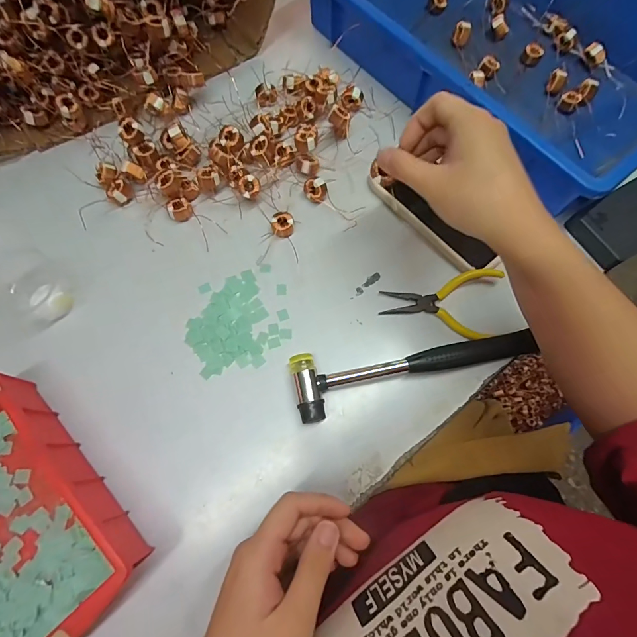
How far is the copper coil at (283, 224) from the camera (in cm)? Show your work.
Edge pixels: (282, 211), (282, 238)
Actual size ≈ 2.8 cm
Apparent size = 238 - 211 = 27 px
Focal length ≈ 370 px
Distance from the camera = focal length * actual size / apparent size = 370 * 2.8 / 27 = 38.4 cm
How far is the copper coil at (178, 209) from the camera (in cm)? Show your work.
Edge pixels: (176, 198), (184, 222)
Actual size ≈ 2.7 cm
Apparent size = sqrt((184 - 176)^2 + (222 - 198)^2) = 25 px
Distance from the camera = focal length * actual size / apparent size = 370 * 2.7 / 25 = 40.0 cm
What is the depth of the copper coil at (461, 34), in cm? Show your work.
Edge pixels: (466, 20), (456, 48)
Actual size ≈ 3.8 cm
Apparent size = sqrt((466 - 456)^2 + (48 - 20)^2) = 30 px
Distance from the camera = focal length * actual size / apparent size = 370 * 3.8 / 30 = 46.9 cm
